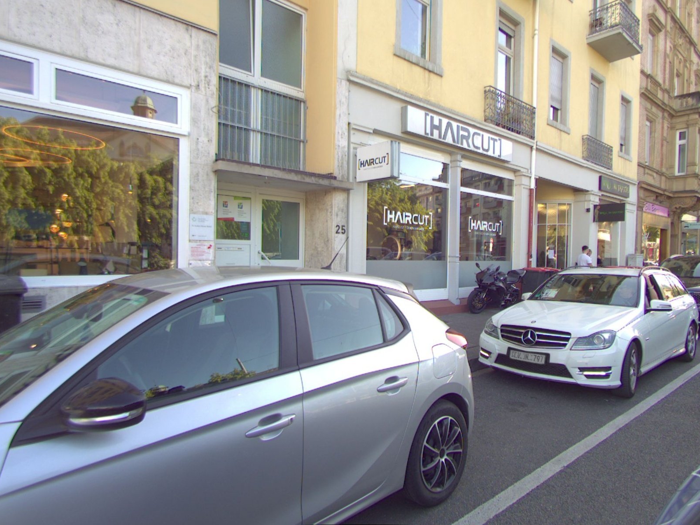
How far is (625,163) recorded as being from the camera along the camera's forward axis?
1680 cm

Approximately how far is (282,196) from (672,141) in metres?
21.7

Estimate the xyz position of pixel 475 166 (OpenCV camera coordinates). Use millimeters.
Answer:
(3122, -2309, 10760)

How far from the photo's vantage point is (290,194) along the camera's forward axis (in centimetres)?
812

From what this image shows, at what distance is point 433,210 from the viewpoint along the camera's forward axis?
9721 millimetres

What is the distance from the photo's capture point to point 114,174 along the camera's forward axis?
384 inches

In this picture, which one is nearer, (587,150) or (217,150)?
(217,150)

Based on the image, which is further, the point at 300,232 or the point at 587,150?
the point at 587,150

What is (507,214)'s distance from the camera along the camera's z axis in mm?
11996

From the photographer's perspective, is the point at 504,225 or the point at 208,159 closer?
the point at 208,159

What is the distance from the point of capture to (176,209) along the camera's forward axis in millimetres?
6119

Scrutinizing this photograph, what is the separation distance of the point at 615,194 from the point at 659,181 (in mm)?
4978

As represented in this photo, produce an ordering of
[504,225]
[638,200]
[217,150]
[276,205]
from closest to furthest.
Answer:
[217,150] → [276,205] → [504,225] → [638,200]

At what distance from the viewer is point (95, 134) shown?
6232 mm

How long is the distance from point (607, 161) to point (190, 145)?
14.6 m

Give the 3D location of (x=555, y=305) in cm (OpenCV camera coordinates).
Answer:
(262, 52, 551)

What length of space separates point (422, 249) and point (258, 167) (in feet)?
34.8

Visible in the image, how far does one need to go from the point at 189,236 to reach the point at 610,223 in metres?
17.5

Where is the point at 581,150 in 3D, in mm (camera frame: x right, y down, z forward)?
(7643, -3564, 14186)

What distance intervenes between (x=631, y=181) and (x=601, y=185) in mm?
2978

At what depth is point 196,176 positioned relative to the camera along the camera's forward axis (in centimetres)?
609

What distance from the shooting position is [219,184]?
7237mm

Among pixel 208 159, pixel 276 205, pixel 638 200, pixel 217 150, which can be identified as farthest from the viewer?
pixel 638 200
